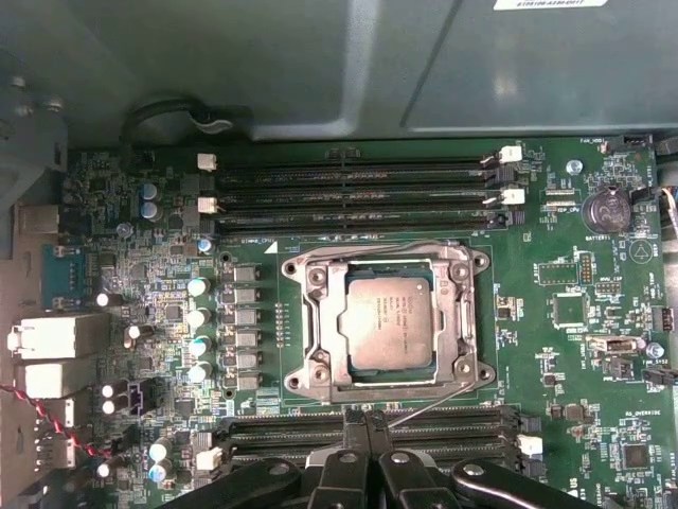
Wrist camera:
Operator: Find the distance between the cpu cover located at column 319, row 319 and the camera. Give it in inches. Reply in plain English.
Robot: Looking through the camera, the cpu cover located at column 319, row 319 is about 7.9 in away.
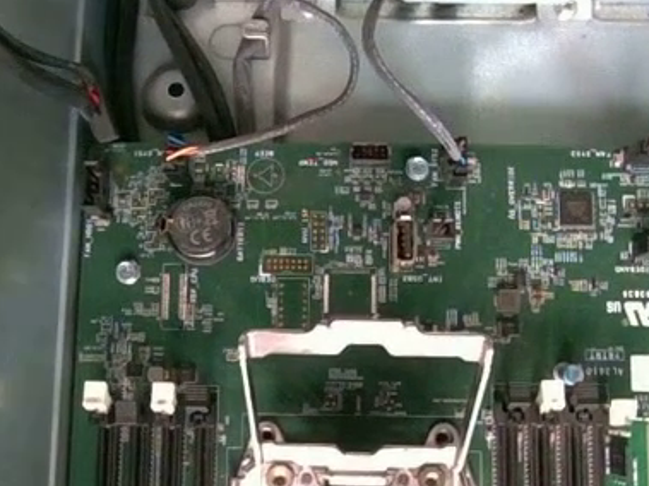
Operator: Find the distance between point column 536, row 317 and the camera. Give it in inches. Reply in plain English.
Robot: Looking through the camera, point column 536, row 317 is about 8.6 in away.
